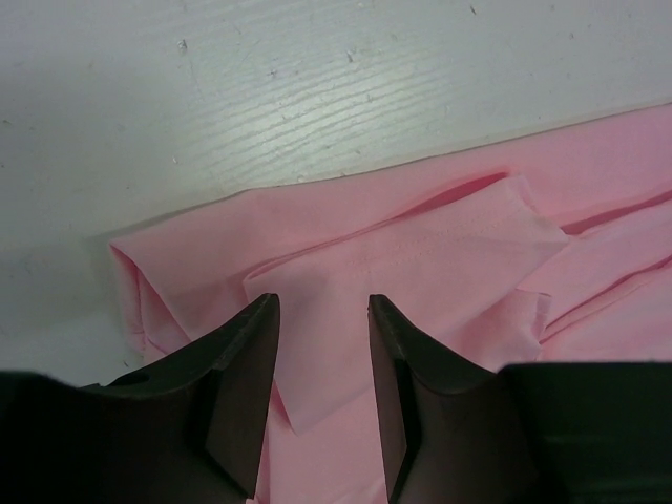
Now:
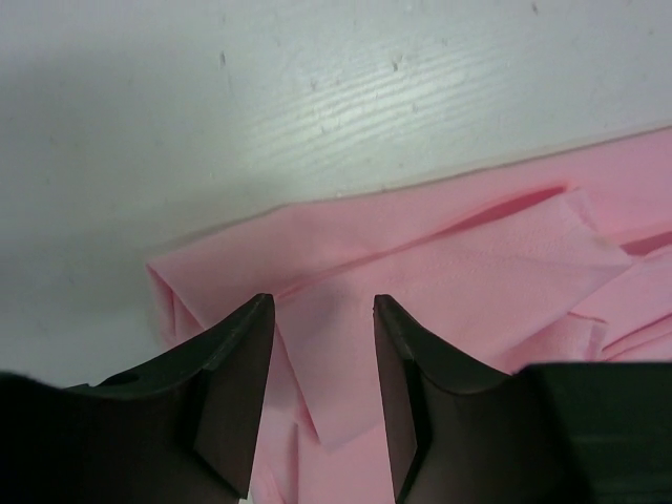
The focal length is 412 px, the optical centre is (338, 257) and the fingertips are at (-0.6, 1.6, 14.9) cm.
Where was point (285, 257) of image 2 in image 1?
[251, 238]
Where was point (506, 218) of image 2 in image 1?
[458, 202]
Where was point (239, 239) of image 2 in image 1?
[206, 221]
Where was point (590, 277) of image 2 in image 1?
[534, 255]
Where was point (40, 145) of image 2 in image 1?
out of view
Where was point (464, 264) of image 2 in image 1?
[420, 244]
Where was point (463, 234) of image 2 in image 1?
[420, 217]
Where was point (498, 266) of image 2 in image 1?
[451, 245]
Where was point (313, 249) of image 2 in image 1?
[278, 231]
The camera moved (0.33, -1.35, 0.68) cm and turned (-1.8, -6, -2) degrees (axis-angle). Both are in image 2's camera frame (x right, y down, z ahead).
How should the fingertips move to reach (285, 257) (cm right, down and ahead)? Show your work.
Same point in image 1: (251, 238)
Lens distortion: small
Corrected for the turn = (251, 238) rotated by (1.8, 6, 2) degrees = (296, 223)
Parallax in y = 223 - 257 = -34 px
Pixels from centre = 223 - 257 = -34 px
Depth = (focal length * move down - pixels from centre * move ahead) / parallax = (412 * (-1.35) - (-34) * 0.68) / (-34) = (-556.2 - (-23.12)) / (-34) = -533.08 / (-34) = 15.7 cm
Right of the camera = (x - centre x) * depth / focal length = (285 - 338) * 15.7 / 412 = -2.0 cm
Down from the camera = (y - centre y) * depth / focal length = (257 - 257) * 15.7 / 412 = 0.0 cm
From the fingertips = (right, down, depth) - fingertips = (-2.0, 0.0, 15.7) - (-0.6, 1.6, 14.9) = (-1.4, -1.6, 0.8) cm
Between the fingers? no
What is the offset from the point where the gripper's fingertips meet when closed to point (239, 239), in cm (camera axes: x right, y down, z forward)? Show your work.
Same point in image 1: (206, 221)
Lens distortion: small
Corrected for the turn = (206, 221) rotated by (1.8, 6, 2) degrees = (253, 205)
Parallax in y = 205 - 239 = -34 px
Pixels from centre = 205 - 257 = -52 px
Depth = (focal length * move down - pixels from centre * move ahead) / parallax = (412 * (-1.35) - (-52) * 0.68) / (-34) = (-556.2 - (-35.36)) / (-34) = -520.84 / (-34) = 15.3 cm
Right of the camera = (x - centre x) * depth / focal length = (239 - 338) * 15.3 / 412 = -3.7 cm
Down from the camera = (y - centre y) * depth / focal length = (239 - 257) * 15.3 / 412 = -0.7 cm
From the fingertips = (right, down, depth) - fingertips = (-3.7, -0.7, 15.3) - (-0.6, 1.6, 14.9) = (-3.1, -2.3, 0.4) cm
Between the fingers? no
